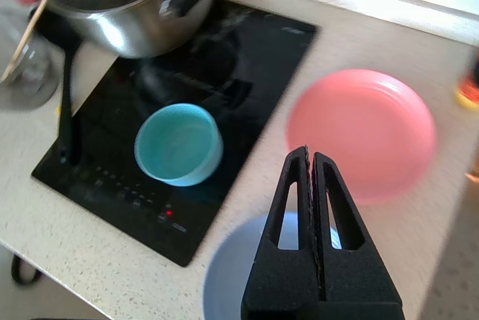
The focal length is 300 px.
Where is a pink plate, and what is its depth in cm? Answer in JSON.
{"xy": [360, 131], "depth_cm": 44.5}
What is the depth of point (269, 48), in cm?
51.2
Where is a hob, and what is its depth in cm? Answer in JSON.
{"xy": [118, 196], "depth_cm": 46.3}
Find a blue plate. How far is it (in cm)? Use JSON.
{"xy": [230, 276], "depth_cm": 39.6}
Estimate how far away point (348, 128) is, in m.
0.450
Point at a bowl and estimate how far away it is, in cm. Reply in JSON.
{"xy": [179, 145], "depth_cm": 46.4}
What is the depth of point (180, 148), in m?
0.462
